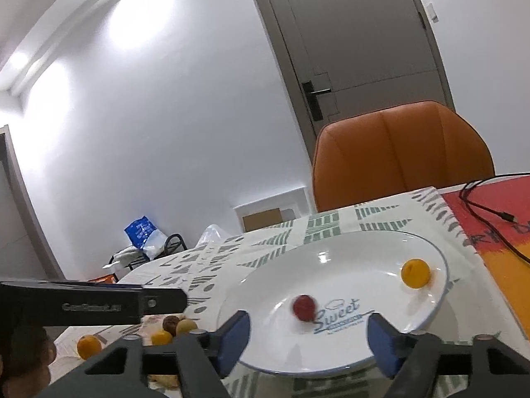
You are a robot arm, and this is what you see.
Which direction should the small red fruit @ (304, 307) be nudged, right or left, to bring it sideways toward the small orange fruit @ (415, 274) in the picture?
Right
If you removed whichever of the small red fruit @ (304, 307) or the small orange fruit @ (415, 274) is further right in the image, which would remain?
The small red fruit
